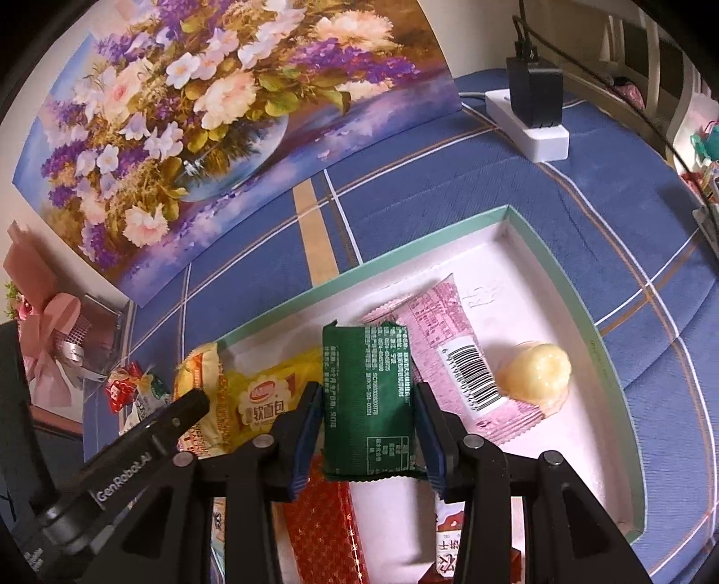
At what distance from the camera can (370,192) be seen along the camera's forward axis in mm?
251

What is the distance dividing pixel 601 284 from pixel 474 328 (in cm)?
10.3

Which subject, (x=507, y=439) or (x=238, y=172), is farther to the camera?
(x=238, y=172)

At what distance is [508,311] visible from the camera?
160mm

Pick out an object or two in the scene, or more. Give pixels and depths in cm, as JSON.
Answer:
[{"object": "pale yellow jelly cup", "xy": [537, 371], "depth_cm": 11.1}, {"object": "dark green packet", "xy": [366, 400], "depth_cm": 11.3}, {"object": "barcode", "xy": [450, 351], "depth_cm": 13.0}]

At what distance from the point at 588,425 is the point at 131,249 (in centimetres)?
54.0

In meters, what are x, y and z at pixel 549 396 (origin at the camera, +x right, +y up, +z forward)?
(0.090, -0.039, 0.108)

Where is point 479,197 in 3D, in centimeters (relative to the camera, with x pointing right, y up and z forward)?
(9.7, 9.9, 20.2)

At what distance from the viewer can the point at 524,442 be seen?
12.7cm

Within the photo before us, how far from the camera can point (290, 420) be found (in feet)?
0.296

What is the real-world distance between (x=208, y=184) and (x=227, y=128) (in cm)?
7.5

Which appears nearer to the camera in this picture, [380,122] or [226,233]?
[380,122]

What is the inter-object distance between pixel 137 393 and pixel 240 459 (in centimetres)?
31.8

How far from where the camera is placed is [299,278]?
9.53 inches

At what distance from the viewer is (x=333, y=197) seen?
269 mm

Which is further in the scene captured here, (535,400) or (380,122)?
(380,122)

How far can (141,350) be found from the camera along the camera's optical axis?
13.19 inches

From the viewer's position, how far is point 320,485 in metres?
0.152
